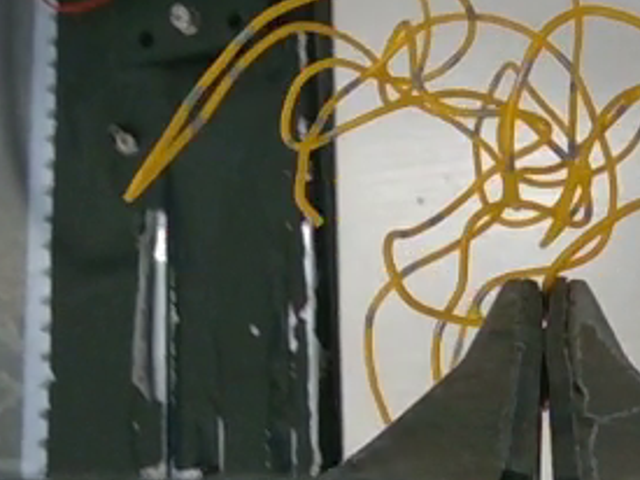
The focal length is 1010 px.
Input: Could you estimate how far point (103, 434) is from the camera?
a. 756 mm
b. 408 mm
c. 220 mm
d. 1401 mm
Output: b. 408 mm
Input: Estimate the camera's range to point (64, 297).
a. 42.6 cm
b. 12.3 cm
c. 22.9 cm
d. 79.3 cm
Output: a. 42.6 cm
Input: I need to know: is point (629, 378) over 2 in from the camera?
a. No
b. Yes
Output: b. Yes
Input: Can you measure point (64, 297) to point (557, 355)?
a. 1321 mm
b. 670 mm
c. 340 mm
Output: c. 340 mm
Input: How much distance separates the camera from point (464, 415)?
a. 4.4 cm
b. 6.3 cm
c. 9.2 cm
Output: c. 9.2 cm
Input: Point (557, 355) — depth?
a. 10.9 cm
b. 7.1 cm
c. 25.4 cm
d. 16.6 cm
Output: a. 10.9 cm
